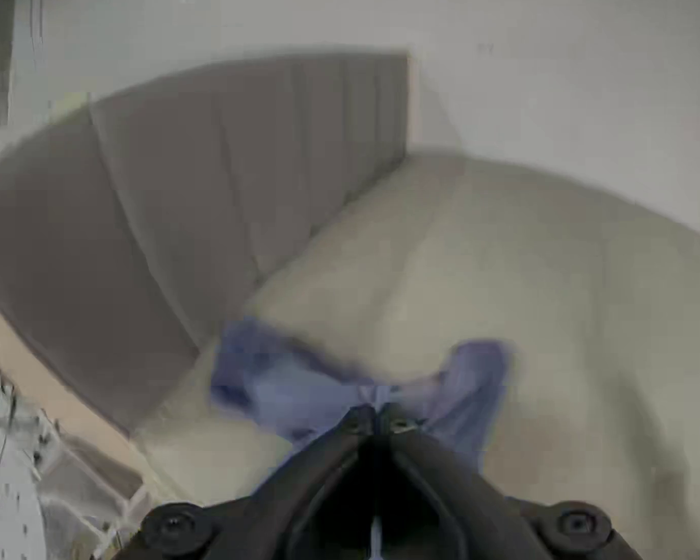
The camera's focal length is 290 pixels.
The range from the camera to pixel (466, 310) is 40.0 cm.
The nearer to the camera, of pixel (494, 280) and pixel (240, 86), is pixel (240, 86).
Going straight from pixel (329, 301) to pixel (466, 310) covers 20.7 cm.
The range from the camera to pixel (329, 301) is 44.5 cm.
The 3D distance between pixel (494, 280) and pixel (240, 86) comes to 48.7 cm.
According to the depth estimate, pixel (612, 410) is 23.9 cm from the camera.
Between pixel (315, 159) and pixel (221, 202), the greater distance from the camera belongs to pixel (315, 159).
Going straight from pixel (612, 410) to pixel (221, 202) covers 59.4 cm.
